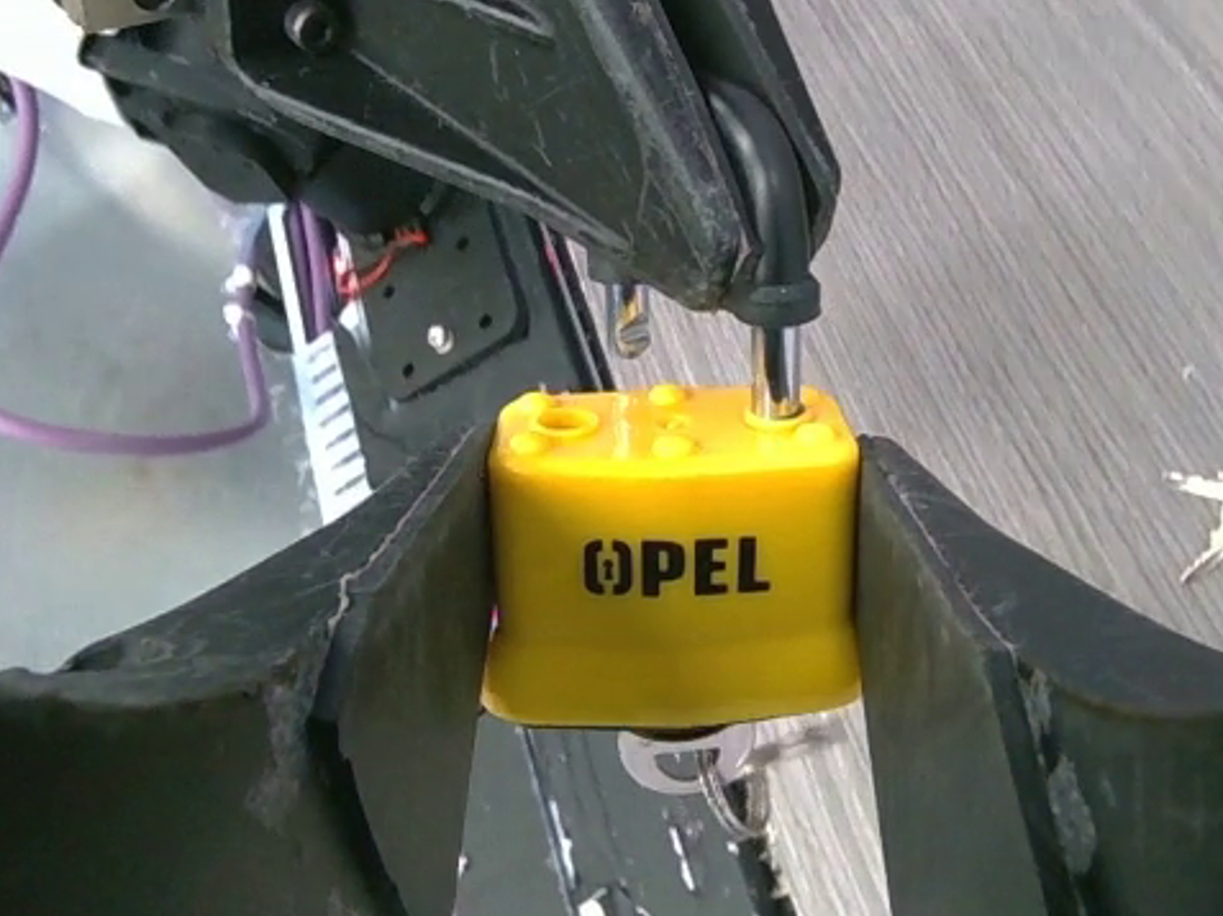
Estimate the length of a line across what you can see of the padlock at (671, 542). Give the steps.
Real size ≈ 4.1 cm
Opposite edges: (671, 386), (671, 729)
Size in the image = 729 − 386 = 343 px
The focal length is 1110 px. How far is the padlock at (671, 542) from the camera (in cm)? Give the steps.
Depth = focal length × real size ÷ size in the image = 1110 × 4.1 ÷ 343 = 13.3 cm
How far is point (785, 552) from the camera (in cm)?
12.8
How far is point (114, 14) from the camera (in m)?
0.149
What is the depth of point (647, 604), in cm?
12.8
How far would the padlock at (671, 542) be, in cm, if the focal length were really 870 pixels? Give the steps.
Depth = focal length × real size ÷ size in the image = 870 × 4.1 ÷ 343 = 10.4 cm
